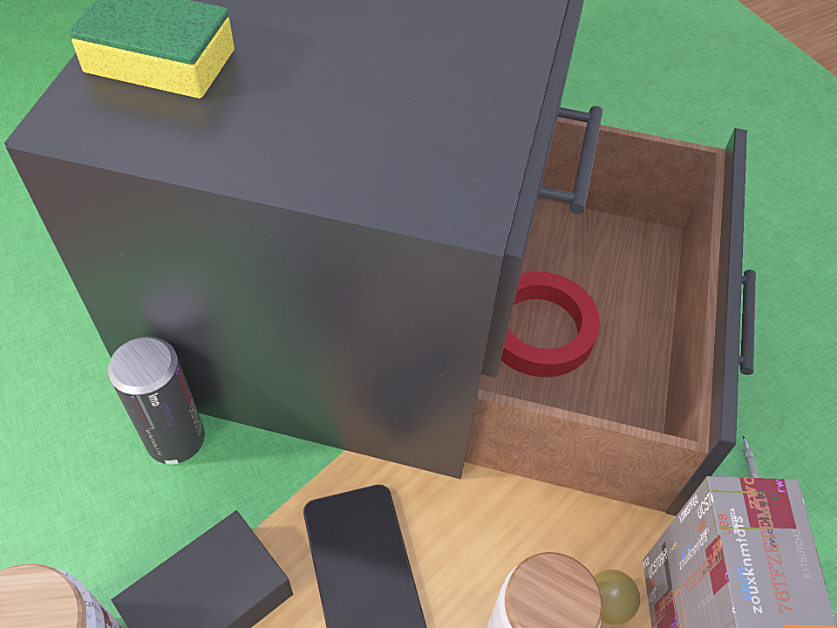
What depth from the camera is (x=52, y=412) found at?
0.77m

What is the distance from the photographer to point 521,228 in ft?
1.68

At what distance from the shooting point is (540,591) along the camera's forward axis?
1.884ft

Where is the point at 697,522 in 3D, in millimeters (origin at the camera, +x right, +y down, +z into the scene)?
(196, 146, 580)

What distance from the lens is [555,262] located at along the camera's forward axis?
2.883 feet

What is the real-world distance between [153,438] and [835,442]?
2.040 feet

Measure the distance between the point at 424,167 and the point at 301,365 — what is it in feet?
0.67

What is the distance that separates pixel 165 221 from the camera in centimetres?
54.3

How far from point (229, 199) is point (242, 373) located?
21.8 centimetres

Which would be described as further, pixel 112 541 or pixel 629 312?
pixel 629 312

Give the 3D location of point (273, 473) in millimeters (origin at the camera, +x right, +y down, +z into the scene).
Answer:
(-130, 142, 741)

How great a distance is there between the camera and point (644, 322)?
838 mm

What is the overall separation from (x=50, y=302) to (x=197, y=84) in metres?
0.40

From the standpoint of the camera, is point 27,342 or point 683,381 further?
point 27,342

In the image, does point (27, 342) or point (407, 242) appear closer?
point (407, 242)

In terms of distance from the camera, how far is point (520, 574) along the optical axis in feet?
1.91

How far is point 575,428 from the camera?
649mm
